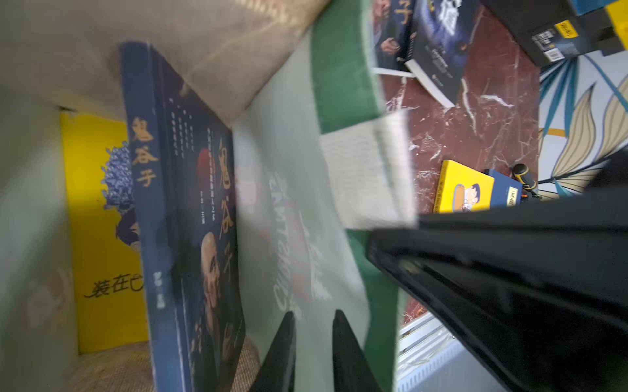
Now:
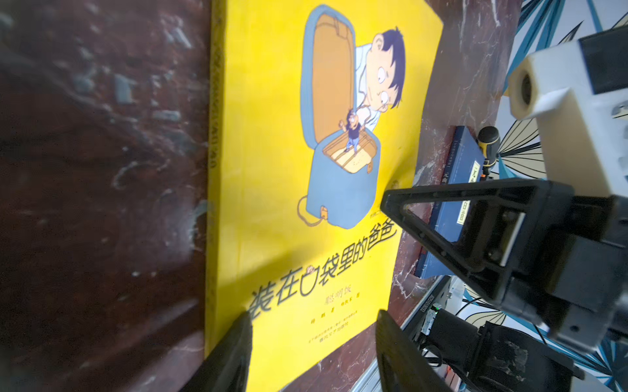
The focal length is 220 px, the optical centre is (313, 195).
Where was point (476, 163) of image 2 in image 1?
[512, 188]
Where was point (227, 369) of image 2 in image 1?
on the gripper
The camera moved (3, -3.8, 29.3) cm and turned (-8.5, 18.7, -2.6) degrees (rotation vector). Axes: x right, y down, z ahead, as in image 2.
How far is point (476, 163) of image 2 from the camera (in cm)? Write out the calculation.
In image 1: (512, 188)
Lens distortion: small
Without the rotation = (512, 188) rotated by (8.5, -18.7, 2.6) degrees = (410, 165)
Parallax in x = 410 - 476 = -66 px
Pixels from centre = 410 - 313 = 97 px
Depth = (focal length · move right - pixels from centre · move ahead) / parallax = (220 · 3 - 97 · 29.3) / (-66) = (660 - 2842.1) / (-66) = -2182.1 / (-66) = 33.1 cm
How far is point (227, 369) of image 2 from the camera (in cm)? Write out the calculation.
In image 1: it moves with the camera, so can't triangulate
Depth by eye ≈ 6.7 cm
